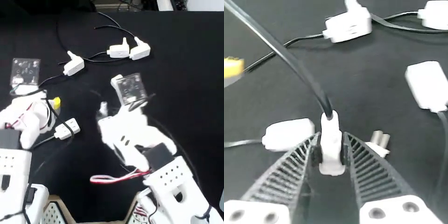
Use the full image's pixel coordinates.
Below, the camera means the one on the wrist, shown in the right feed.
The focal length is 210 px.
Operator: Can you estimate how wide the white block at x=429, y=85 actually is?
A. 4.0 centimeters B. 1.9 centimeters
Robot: A. 4.0 centimeters
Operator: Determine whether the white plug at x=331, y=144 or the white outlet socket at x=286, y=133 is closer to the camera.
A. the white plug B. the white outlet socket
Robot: A. the white plug
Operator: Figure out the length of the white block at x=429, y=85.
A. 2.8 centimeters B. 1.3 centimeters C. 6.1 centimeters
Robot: C. 6.1 centimeters
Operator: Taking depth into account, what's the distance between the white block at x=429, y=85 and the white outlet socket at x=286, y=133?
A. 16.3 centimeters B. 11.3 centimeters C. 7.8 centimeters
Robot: A. 16.3 centimeters
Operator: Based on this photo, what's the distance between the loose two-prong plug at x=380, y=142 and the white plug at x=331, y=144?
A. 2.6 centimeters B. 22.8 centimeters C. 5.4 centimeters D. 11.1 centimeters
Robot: D. 11.1 centimeters
